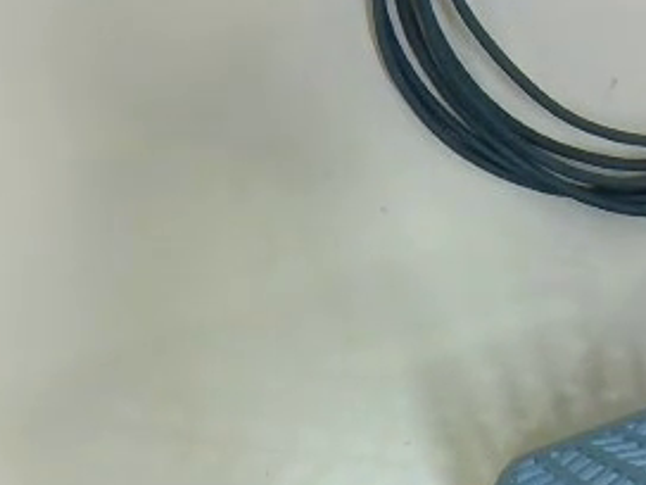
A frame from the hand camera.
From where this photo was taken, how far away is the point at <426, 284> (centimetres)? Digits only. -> 29.7
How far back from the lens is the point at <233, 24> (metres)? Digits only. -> 0.291
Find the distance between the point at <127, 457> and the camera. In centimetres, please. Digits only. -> 28.8
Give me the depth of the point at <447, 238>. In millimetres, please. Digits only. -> 298
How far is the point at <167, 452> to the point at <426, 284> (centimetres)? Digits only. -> 10.8
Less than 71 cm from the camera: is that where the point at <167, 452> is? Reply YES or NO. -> YES
